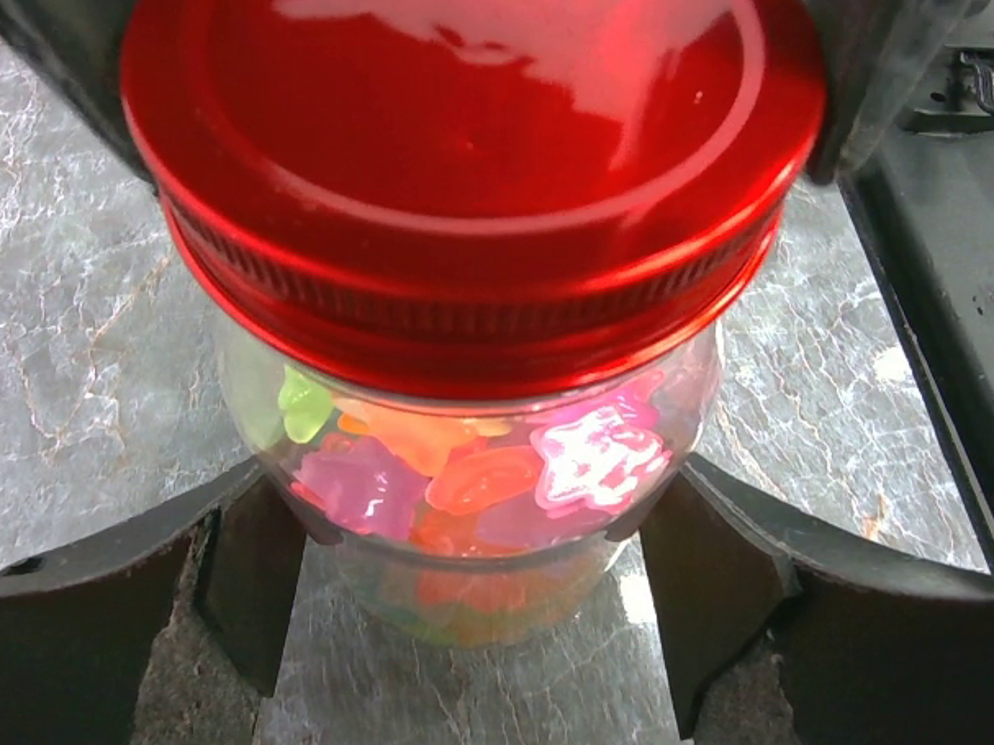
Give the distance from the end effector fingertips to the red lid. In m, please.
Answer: 0.107
